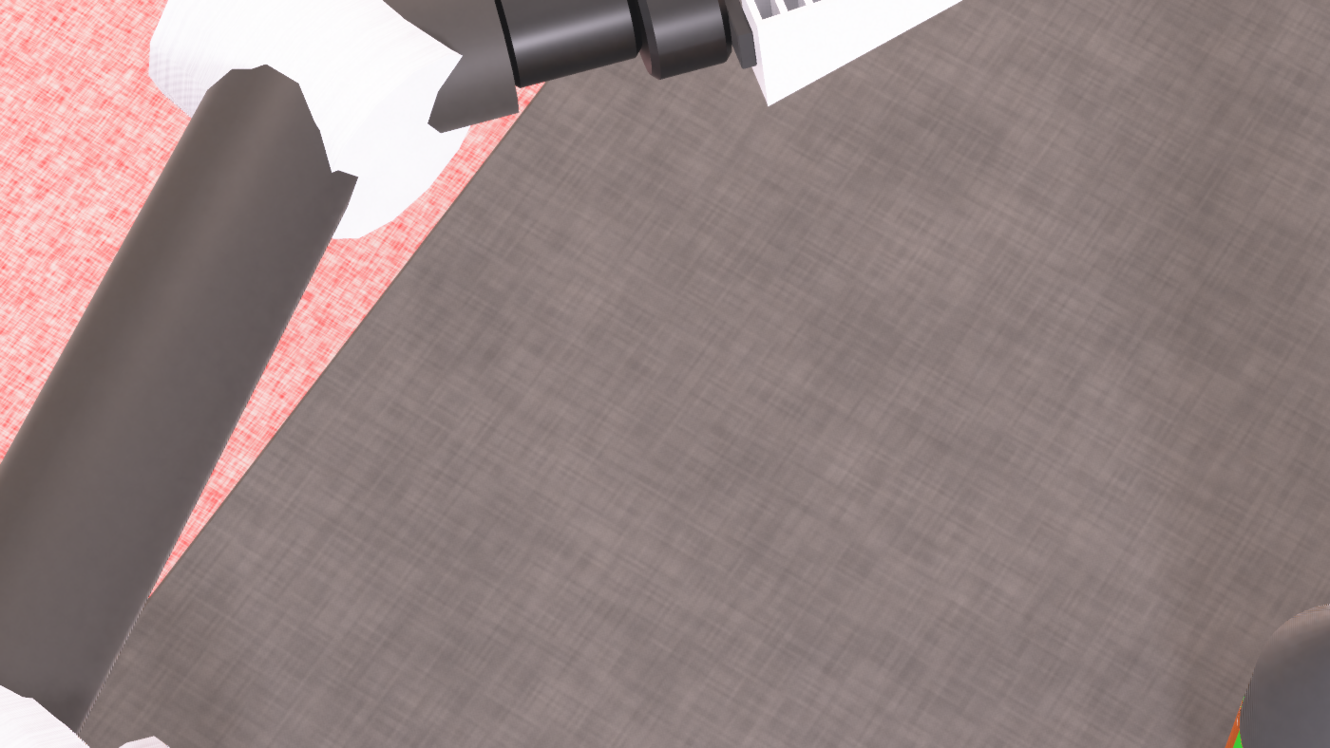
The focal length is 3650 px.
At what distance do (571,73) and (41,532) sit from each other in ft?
0.958

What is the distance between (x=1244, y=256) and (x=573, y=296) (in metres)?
0.309

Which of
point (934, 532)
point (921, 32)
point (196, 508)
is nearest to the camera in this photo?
point (934, 532)

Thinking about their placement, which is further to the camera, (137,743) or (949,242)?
(949,242)

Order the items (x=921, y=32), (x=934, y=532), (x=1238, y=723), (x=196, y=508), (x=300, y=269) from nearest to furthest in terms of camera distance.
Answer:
1. (x=300, y=269)
2. (x=1238, y=723)
3. (x=934, y=532)
4. (x=921, y=32)
5. (x=196, y=508)

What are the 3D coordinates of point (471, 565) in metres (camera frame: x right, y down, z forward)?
(-0.085, 0.084, 1.600)

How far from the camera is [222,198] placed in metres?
1.295

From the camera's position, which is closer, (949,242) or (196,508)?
(949,242)

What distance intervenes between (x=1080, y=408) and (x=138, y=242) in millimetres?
513

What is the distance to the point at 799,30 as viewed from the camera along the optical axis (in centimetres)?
134.2

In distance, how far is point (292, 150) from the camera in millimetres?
1314

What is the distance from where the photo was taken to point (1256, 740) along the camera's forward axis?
1.377 meters

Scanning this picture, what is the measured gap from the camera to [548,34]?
1358 mm

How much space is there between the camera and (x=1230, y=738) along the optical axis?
4.687ft

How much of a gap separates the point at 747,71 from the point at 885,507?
23.5 cm

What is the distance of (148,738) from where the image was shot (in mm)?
1428

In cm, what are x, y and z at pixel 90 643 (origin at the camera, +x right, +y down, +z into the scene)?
(-19.0, 8.9, 120.5)

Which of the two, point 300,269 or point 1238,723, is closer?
point 300,269

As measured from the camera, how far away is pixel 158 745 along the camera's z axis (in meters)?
1.428

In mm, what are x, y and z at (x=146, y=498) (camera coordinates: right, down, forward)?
(-175, 42, 1233)

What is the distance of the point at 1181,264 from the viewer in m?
1.671

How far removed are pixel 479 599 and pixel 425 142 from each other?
0.953 feet

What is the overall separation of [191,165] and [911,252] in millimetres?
462
